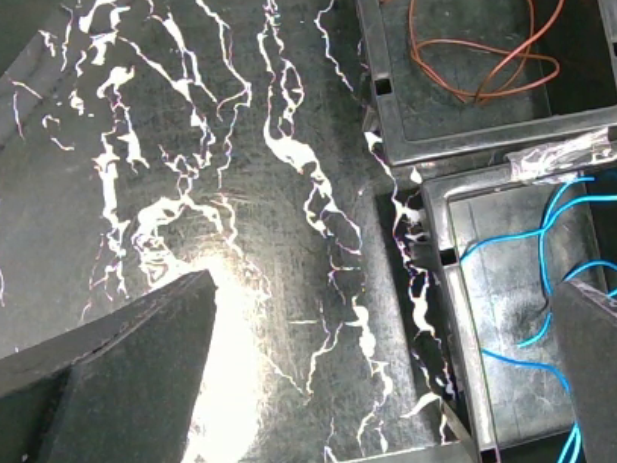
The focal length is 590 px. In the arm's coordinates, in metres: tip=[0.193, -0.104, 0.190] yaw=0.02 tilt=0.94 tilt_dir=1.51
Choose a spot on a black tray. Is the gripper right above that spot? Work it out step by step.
Black tray: pixel (425, 120)
Where the gripper would land: (353, 272)
Offset right in the picture ≈ 0.039 m
Offset up in the picture ≈ 0.085 m
Picture right, in the arm's axes = (cos(yaw), sin(yaw)) = (cos(0.02), sin(0.02)) = (1.000, 0.020)
Picture up, in the arm's axes = (-sin(yaw), cos(yaw)) = (-0.020, 1.000)
Move = offset right · picture right + offset up · picture up = 0.039 · (1.000, 0.020) + 0.085 · (-0.020, 1.000) = (0.037, 0.086) m
Goal = tip + move = (0.193, -0.104) + (0.037, 0.086) = (0.230, -0.018) m
Length of the move = √(0.037² + 0.086²) = 0.094 m
Lined up (within 0.02 m)? 0.094 ≥ 0.02, so no
